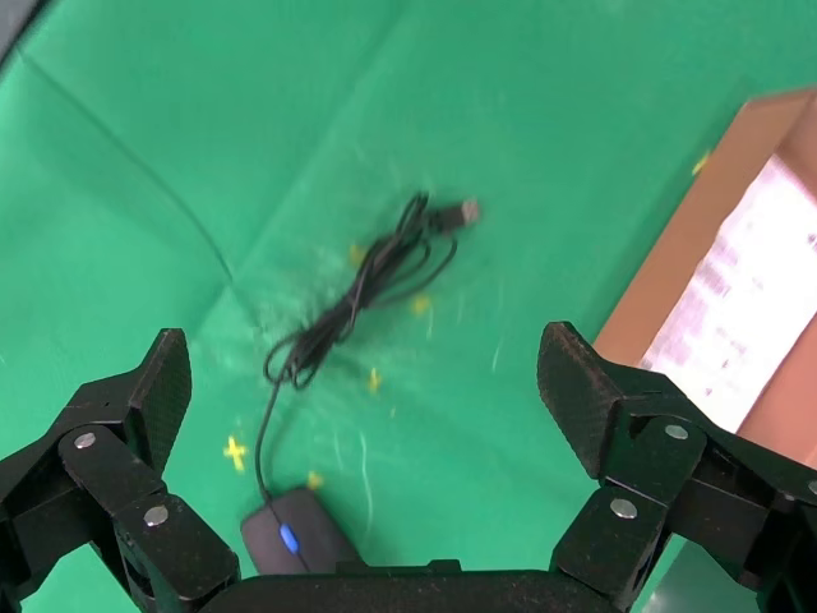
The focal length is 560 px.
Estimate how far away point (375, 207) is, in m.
0.34
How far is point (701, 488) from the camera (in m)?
0.10
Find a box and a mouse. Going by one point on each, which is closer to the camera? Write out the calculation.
Box: pixel (792, 133), depth ~ 39.6 cm
Mouse: pixel (295, 539), depth ~ 35.0 cm
Compare the depths: 35.0 < 39.6
Answer: mouse
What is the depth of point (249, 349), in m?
0.34
